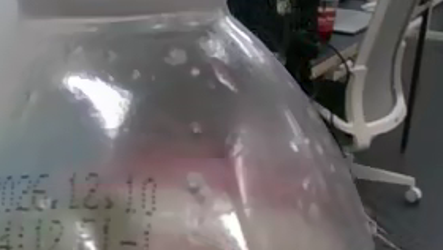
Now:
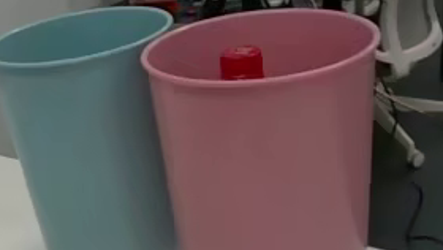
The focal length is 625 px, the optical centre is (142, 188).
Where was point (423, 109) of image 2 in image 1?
[381, 179]
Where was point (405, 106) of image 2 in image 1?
[364, 175]
